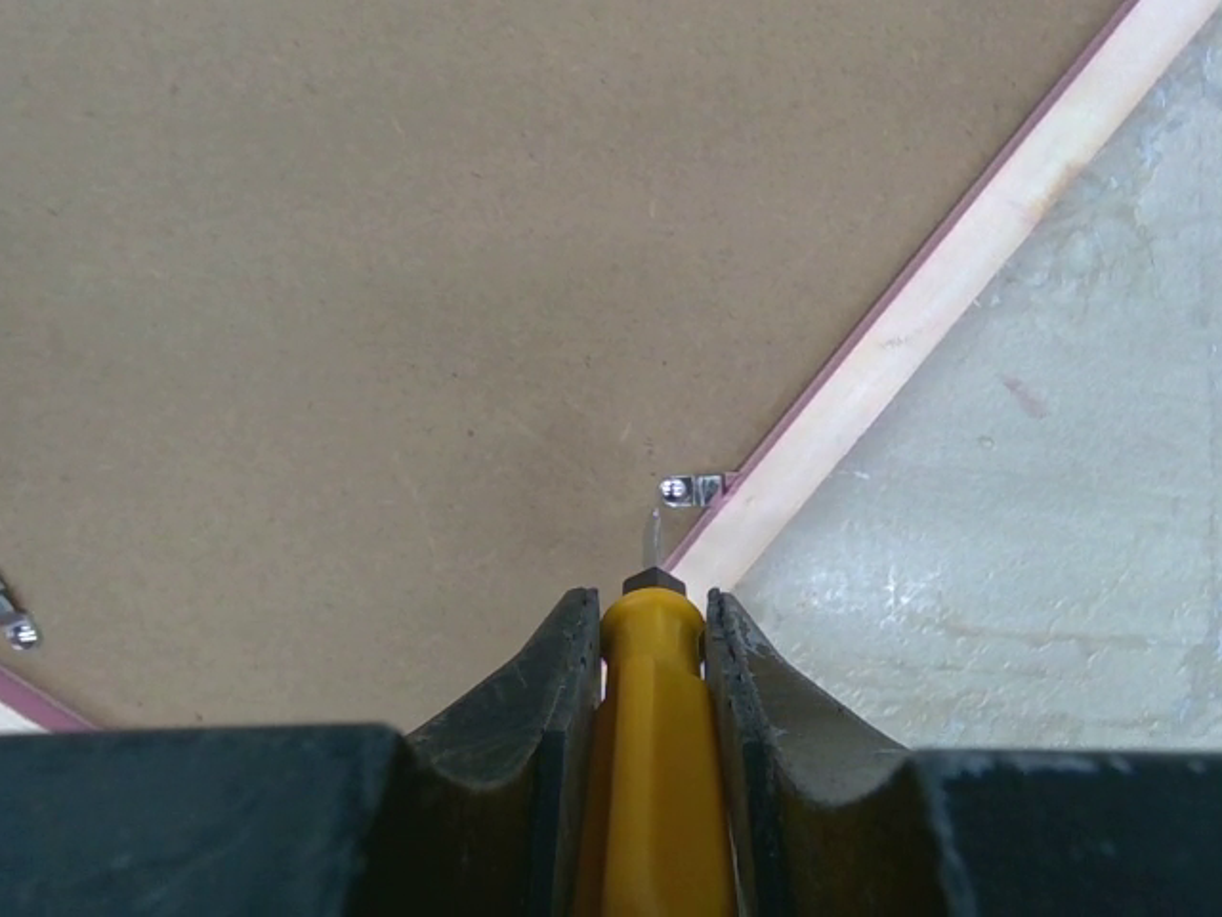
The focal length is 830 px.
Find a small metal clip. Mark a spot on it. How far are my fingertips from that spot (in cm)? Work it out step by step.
Where the fingertips would meet: pixel (657, 617), depth ≈ 14.8 cm
Small metal clip: pixel (684, 488), depth ≈ 20.6 cm
Forward = object depth − fingertip depth = 20.6 − 14.8 = 5.8 cm
Right of the fingertips ≈ 0.6 cm
Down from the fingertips ≈ -2.2 cm
Distance = √(forward² + right² + down²) = √(5.8² + 0.6² + (-2.2)²) = 6.2 cm
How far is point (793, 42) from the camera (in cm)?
18.9
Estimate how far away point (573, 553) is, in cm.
20.8
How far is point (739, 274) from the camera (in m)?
0.198
